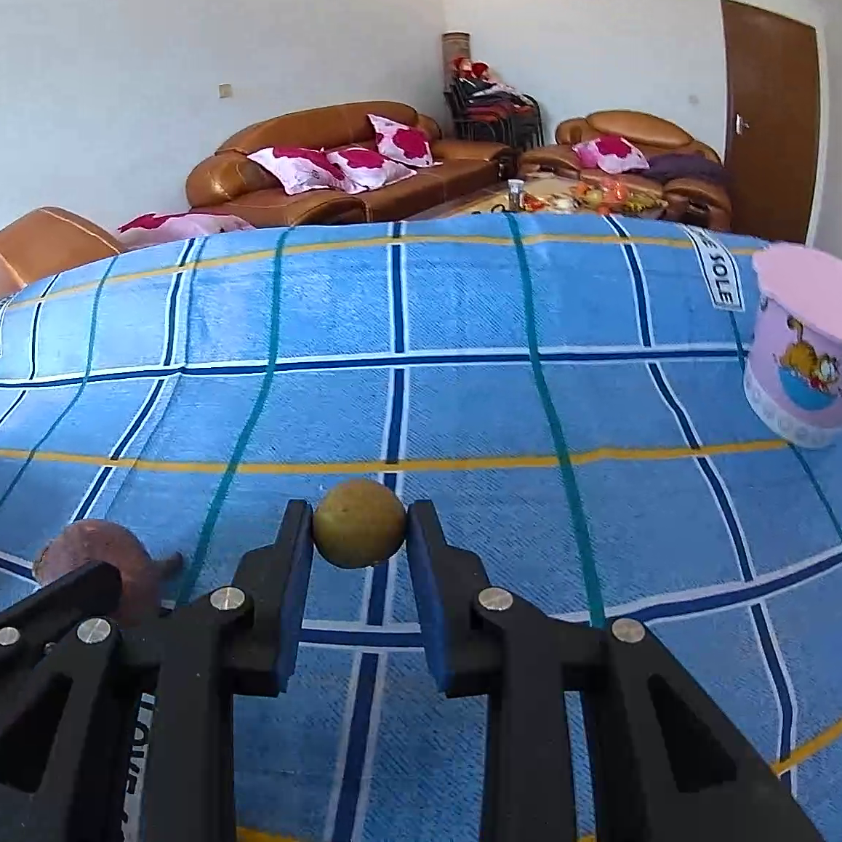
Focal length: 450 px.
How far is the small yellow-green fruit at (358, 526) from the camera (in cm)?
11.8
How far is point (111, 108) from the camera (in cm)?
168.3
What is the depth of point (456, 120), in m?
3.198
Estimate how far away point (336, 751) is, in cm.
10.6
